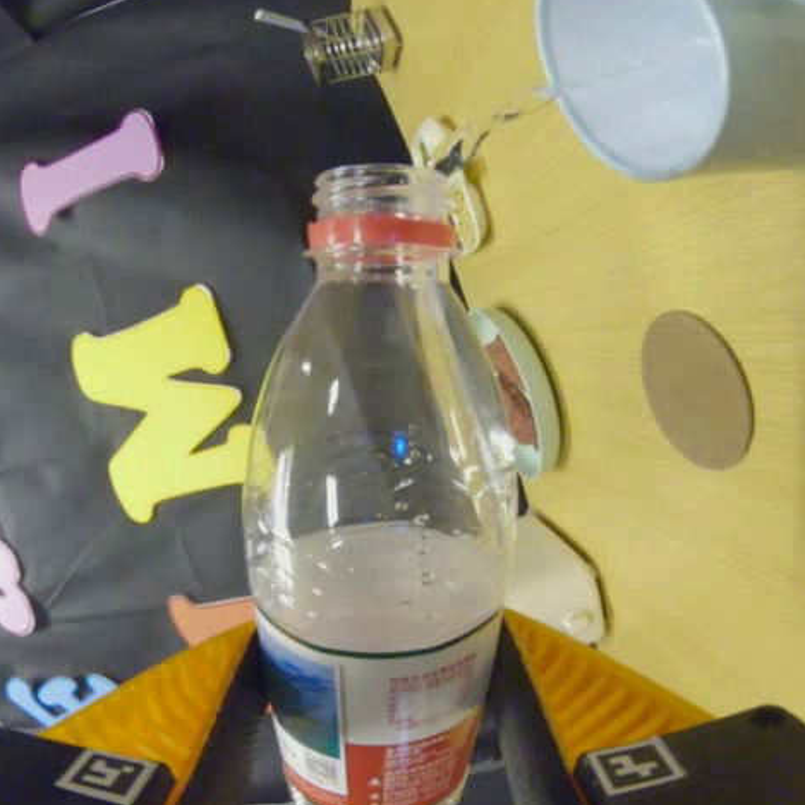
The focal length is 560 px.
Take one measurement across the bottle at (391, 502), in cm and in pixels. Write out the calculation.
Real size ≈ 5.6 cm
Edge pixels: (244, 502), (515, 502)
Size in pixels = 515 - 244 = 271 px
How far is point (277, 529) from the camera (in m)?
0.107
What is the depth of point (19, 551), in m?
0.895
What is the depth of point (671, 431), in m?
0.306
